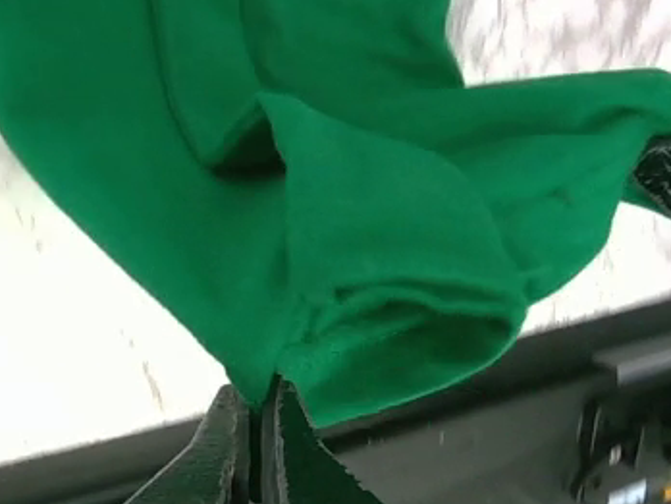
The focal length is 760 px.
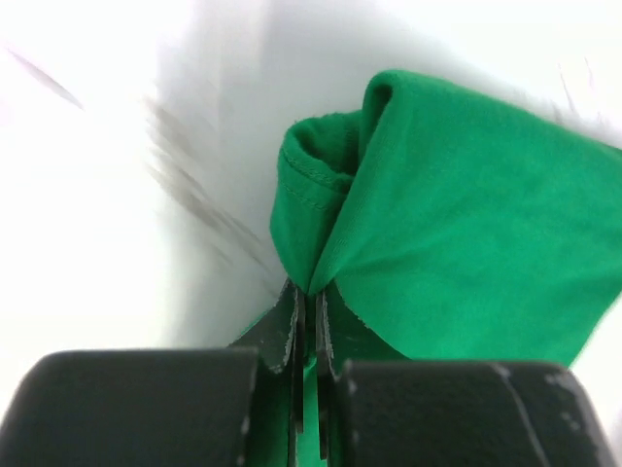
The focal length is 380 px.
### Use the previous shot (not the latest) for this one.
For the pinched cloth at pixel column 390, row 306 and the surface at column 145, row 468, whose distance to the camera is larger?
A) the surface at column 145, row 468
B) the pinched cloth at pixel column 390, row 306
A

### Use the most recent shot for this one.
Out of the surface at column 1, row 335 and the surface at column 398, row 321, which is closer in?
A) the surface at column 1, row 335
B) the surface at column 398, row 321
A

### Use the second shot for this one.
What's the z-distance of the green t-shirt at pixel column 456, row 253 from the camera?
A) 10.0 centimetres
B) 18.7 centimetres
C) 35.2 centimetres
B

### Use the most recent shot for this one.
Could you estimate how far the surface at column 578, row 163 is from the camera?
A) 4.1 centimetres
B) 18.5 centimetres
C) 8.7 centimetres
B

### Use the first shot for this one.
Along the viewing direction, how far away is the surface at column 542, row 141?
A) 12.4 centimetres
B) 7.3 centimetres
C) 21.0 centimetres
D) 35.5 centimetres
C

